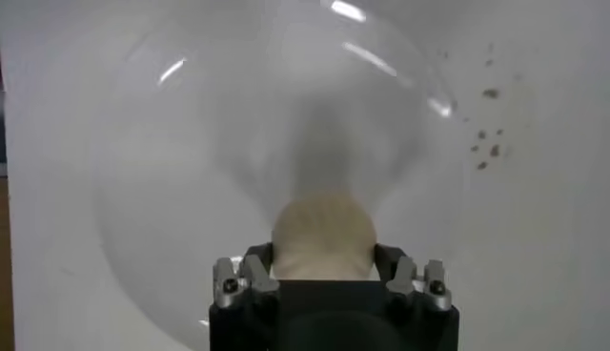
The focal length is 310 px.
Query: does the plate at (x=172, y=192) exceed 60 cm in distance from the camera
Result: No.
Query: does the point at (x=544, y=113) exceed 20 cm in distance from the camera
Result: Yes.
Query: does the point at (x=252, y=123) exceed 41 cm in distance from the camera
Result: No.
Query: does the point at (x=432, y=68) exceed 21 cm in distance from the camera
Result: Yes.
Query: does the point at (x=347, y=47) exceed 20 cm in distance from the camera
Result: Yes.
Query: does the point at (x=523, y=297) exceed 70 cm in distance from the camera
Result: No.
